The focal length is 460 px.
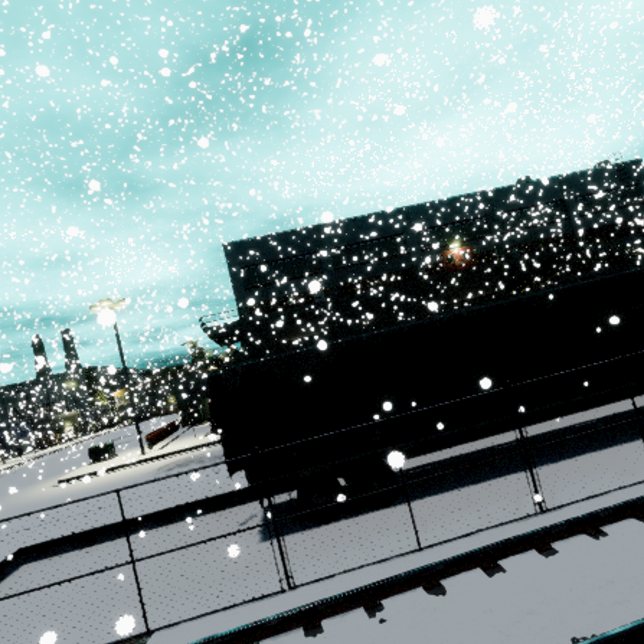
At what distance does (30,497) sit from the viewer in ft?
76.7

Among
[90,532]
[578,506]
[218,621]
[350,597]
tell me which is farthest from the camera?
[90,532]

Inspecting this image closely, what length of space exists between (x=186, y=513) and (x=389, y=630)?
34.1 feet

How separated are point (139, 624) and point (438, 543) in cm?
471

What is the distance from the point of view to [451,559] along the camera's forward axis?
5823 millimetres

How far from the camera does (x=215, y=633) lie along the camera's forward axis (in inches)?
222

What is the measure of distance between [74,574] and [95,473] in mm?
17050

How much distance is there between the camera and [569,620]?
4.47m

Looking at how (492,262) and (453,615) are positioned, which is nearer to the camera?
(453,615)

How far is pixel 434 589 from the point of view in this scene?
5.53 m

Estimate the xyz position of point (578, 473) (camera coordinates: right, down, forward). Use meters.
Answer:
(5.38, 3.20, 9.73)

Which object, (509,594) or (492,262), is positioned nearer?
(509,594)

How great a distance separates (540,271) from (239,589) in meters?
43.3

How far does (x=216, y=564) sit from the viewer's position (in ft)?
30.3

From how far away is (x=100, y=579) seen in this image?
9851 millimetres

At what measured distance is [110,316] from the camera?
13.8ft

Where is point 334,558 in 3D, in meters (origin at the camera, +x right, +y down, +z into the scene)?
(0.21, 3.92, 7.47)

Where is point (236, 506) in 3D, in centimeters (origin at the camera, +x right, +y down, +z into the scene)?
(-252, 544, 1328)

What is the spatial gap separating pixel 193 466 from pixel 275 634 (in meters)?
17.1

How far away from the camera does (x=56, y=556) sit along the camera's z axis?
1237 cm

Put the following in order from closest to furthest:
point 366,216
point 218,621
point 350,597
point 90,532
point 350,597
point 218,621
point 90,532
point 366,216

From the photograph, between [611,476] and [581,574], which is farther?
[611,476]

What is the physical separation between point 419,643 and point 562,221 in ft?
154
